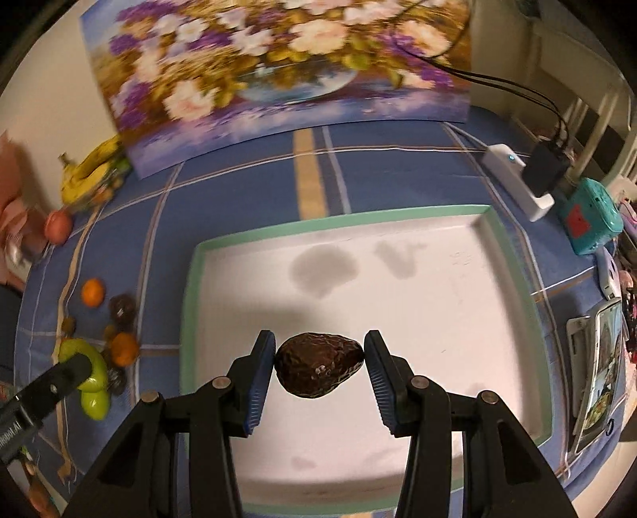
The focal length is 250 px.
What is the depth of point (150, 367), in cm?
19.2
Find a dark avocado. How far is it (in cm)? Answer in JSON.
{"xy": [319, 365], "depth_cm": 10.3}
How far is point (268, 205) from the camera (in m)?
0.251
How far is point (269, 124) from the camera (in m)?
0.310
